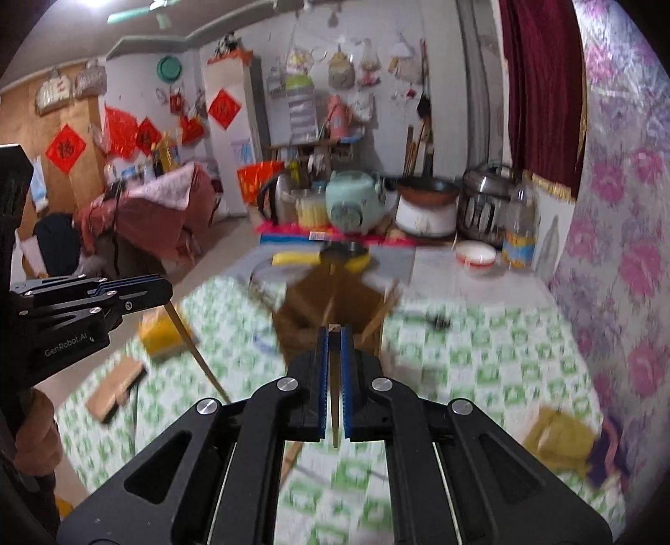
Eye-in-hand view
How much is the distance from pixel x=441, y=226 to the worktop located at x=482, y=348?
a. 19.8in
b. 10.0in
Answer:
a
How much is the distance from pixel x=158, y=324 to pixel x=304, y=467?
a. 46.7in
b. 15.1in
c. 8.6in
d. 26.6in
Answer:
b
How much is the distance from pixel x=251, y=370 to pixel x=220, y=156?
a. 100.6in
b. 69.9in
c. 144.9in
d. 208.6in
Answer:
a
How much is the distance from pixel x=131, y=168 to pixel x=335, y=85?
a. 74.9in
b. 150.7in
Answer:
a
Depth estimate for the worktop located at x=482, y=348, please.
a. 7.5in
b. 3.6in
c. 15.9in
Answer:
c
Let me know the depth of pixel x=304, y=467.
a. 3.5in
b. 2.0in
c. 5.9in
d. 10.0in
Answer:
d
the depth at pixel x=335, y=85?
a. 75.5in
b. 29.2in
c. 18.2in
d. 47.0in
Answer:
a
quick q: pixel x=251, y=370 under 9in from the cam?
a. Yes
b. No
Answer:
b
